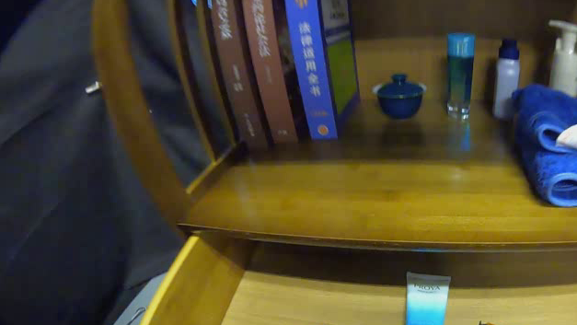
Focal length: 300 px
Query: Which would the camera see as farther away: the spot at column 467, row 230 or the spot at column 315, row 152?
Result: the spot at column 315, row 152
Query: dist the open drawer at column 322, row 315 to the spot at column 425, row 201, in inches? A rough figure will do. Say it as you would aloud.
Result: seven inches
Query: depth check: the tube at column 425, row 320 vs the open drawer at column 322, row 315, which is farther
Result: the open drawer
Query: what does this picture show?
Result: a wooden shelf with books, a lidded cup, bottles and towels on it, above an open drawer with a tube inside.
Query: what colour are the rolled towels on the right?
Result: bright blue
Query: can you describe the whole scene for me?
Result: a wooden shelf holds a few thick books on the left, a small dark lidded cup near the middle, and some bottles and rolled towels on the right. below it is an open drawer with a tube in it. the left side of the view is taken up by dark grey or black material.
